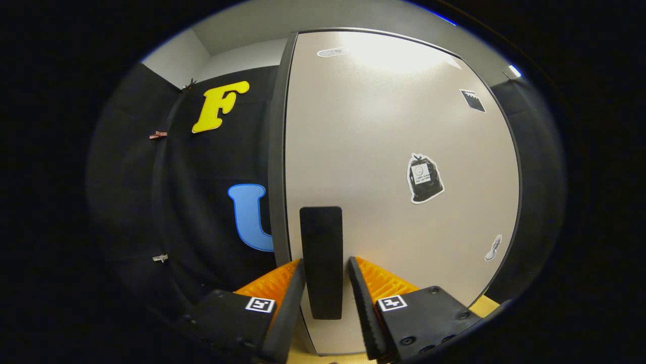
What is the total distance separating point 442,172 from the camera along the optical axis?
128mm

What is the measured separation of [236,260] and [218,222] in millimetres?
199

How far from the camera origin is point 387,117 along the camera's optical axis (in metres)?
0.126

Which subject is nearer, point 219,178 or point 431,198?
point 431,198

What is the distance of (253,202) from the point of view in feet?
1.925

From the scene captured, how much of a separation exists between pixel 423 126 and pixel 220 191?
2.321 feet

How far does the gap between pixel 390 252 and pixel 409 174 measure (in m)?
0.079

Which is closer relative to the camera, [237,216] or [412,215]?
[412,215]

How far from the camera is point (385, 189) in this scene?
0.415ft

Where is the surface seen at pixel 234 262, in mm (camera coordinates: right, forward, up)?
(-392, 562, -360)

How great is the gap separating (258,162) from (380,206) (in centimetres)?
59.6

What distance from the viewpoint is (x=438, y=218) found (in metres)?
0.129

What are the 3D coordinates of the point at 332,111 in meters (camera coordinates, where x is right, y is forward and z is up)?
(0.005, 0.126, 0.074)

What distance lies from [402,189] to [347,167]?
0.050 meters

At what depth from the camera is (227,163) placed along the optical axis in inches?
23.51

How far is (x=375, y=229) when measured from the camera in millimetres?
127

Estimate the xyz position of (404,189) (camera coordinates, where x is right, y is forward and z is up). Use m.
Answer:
(0.064, 0.127, -0.001)

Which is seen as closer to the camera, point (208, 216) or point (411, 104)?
point (411, 104)

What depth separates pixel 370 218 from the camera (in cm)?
12.6

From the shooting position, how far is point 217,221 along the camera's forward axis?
57.0cm

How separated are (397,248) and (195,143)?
87.9 cm
